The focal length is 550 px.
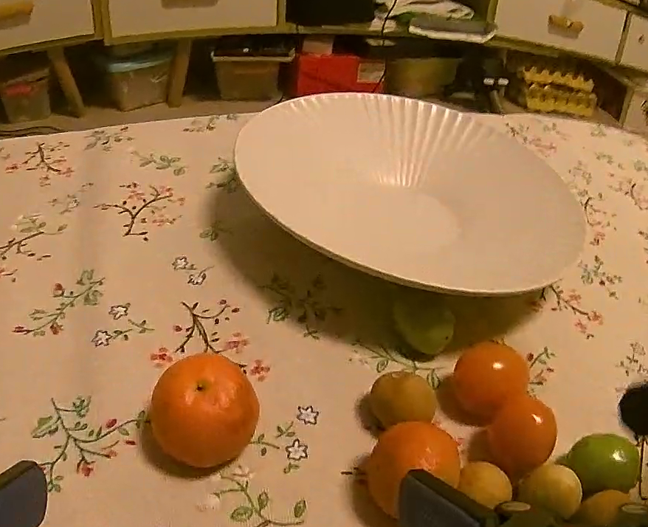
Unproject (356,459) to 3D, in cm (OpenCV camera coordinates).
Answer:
(1.5, 7.8, 21.3)

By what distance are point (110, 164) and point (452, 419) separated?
271 millimetres

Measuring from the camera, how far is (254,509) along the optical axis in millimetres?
189

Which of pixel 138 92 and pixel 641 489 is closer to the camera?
pixel 641 489

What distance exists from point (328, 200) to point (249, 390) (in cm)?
15.6

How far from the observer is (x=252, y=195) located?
0.27 m

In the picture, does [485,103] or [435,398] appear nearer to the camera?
[435,398]

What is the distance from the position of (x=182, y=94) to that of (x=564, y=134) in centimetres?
97.9

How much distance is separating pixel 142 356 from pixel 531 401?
0.561 ft

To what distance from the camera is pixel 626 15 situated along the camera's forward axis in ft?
4.32

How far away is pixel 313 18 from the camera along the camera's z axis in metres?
1.16

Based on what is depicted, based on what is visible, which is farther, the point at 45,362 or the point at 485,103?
the point at 485,103

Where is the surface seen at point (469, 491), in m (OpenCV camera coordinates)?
(0.056, 0.081, 0.186)

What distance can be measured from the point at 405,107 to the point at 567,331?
0.654ft

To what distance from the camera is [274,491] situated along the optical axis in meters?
0.20

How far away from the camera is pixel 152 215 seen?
318 millimetres

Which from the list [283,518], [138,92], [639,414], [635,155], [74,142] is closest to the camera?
[639,414]

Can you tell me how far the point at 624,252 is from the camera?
353mm

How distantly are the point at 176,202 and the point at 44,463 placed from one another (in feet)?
0.61

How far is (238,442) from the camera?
19.3 centimetres

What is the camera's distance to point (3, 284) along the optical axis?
25.8 centimetres

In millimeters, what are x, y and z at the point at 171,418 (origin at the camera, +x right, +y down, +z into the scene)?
(-54, 55, 185)

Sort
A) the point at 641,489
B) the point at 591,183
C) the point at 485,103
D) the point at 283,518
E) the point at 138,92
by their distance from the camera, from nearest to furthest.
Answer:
the point at 283,518 → the point at 641,489 → the point at 591,183 → the point at 138,92 → the point at 485,103
